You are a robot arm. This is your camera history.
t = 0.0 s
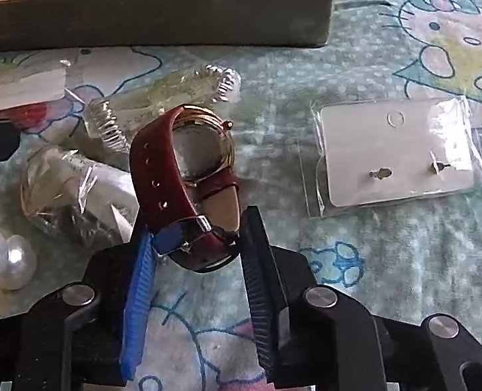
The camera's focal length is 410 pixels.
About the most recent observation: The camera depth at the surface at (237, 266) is 14.6 centimeters.
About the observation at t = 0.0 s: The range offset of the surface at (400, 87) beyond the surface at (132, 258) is 8.7 centimeters.
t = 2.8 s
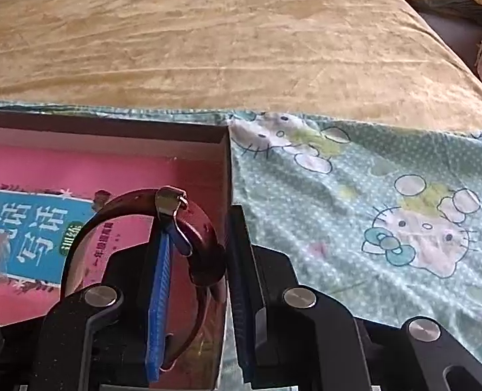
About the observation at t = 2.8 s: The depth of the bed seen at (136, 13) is 60.4 centimeters.
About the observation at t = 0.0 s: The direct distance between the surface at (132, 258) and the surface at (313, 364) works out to 4.5 centimeters.
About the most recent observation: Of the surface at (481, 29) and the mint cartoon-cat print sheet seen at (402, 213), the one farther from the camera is the surface at (481, 29).
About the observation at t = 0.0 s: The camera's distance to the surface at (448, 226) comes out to 14.3 centimeters.
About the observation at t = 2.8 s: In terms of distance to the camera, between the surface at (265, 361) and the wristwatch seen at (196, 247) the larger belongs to the wristwatch seen at (196, 247).
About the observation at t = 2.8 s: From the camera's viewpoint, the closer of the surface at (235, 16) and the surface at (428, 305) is the surface at (428, 305).
